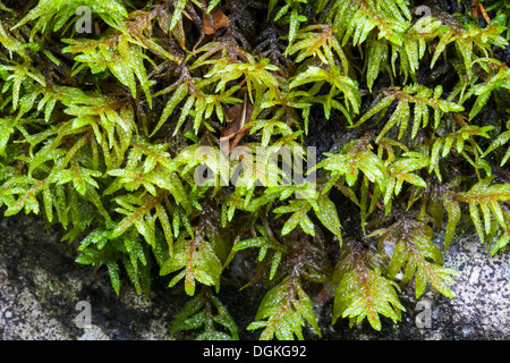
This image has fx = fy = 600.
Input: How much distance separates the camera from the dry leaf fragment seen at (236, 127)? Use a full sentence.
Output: In this image, the depth of the dry leaf fragment seen at (236, 127) is roughly 19.0 cm.
